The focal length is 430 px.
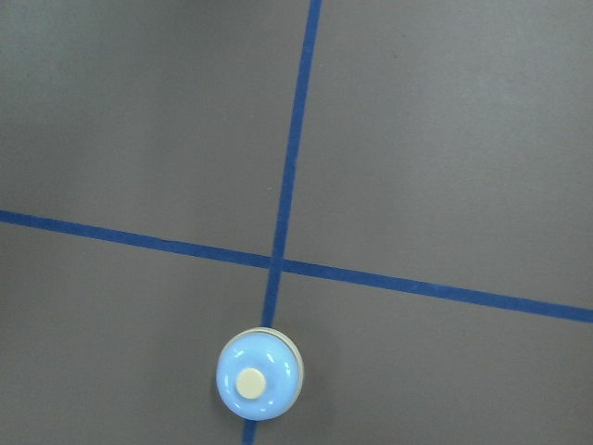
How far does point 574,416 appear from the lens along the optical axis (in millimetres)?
303

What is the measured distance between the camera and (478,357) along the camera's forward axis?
12.43 inches

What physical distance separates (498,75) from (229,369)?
1.013 feet

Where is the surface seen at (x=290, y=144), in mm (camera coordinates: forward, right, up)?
(355, -5, 64)

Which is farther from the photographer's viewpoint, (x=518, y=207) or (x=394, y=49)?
(x=394, y=49)

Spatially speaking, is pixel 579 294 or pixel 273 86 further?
pixel 273 86

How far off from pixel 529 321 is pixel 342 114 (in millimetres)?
214

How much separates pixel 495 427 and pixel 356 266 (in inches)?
5.97

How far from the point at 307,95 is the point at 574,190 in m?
0.22

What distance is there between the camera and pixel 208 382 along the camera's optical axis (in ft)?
1.10

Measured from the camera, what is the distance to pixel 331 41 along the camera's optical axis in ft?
1.20

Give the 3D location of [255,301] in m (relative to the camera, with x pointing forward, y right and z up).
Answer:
(0.340, -0.033, -0.064)

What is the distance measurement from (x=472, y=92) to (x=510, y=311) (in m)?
0.17

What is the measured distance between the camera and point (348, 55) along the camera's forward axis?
0.36m

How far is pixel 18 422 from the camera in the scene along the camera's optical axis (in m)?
0.34

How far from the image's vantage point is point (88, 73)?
38.6 cm

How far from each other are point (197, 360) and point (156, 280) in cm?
7.3

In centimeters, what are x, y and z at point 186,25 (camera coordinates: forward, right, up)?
(38.2, -9.8, 17.5)

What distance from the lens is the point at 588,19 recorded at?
1.125ft

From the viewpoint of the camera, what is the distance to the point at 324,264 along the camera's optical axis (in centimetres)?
33.8

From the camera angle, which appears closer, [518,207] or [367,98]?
[518,207]
